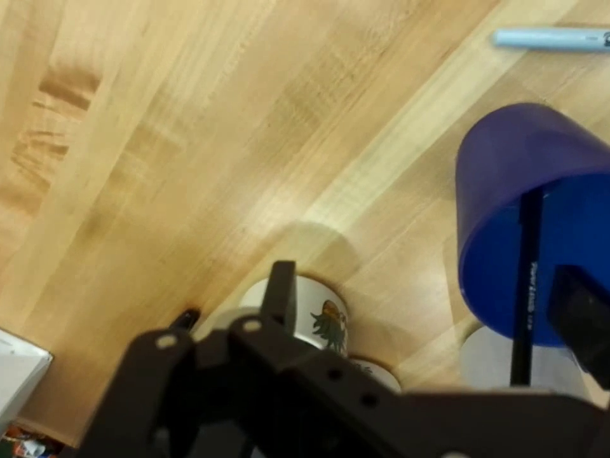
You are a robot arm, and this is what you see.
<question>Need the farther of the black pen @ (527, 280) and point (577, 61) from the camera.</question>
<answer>Point (577, 61)</answer>
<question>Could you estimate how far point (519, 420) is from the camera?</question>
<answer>Approximately 8.5 cm</answer>
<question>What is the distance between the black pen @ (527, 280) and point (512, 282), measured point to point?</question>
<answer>Approximately 1.6 cm</answer>
